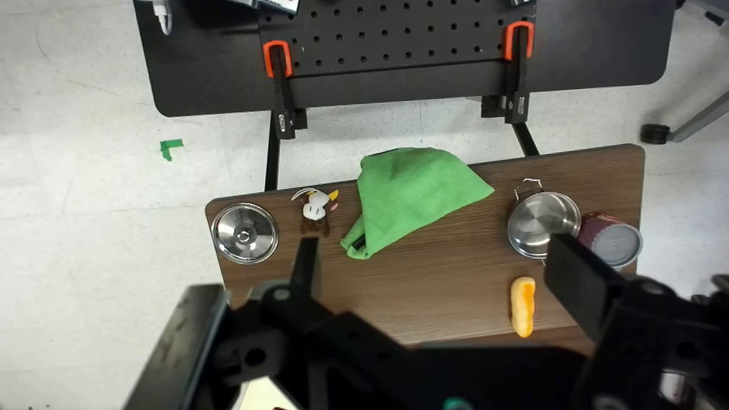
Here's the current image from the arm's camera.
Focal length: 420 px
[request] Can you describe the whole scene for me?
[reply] The camera looks down on a brown wooden surface holding a few kitchen items, a small toy figure and a green cloth. A black table with a perforated panel and two orange-and-black clamps is at the top, over a pale floor. Dark gripper parts fill the bottom of the view.
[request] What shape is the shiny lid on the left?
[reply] The lid is round.
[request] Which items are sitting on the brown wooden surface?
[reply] Metal lid, small toy figure, green cloth, metal pot, can, yellowish bread-like item
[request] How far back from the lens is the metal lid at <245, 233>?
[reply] Around 0.628 meters.
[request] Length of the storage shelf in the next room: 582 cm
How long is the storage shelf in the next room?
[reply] The storage shelf in the next room is 582 cm long.
